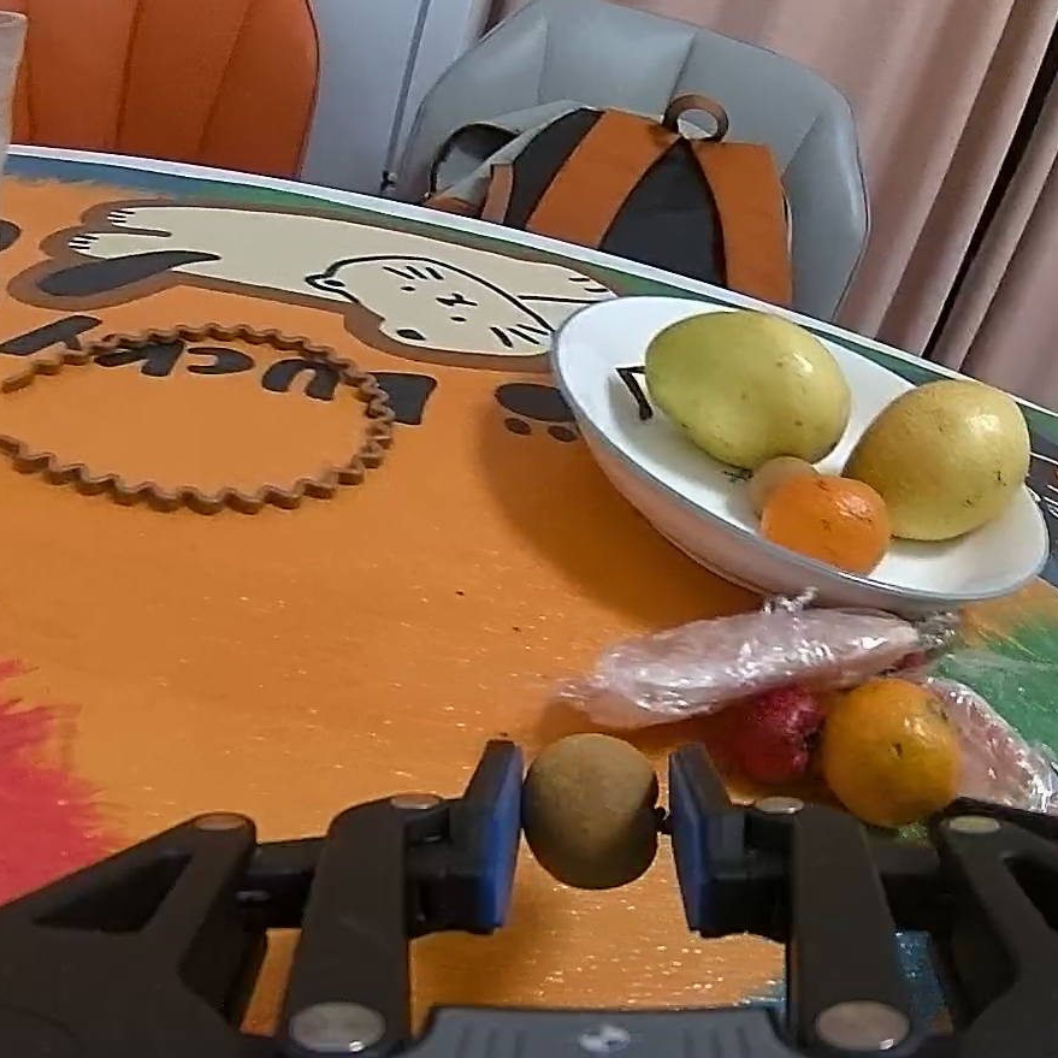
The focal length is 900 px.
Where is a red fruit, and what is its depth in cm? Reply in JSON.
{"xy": [772, 732], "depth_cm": 22.3}
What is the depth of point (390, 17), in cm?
95.4
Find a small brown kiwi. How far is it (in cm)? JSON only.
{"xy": [589, 810], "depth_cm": 13.4}
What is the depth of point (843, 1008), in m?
0.062
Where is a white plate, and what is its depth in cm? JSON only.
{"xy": [680, 507], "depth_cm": 26.2}
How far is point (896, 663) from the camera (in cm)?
24.1
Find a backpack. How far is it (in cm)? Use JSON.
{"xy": [634, 194], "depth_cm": 77.8}
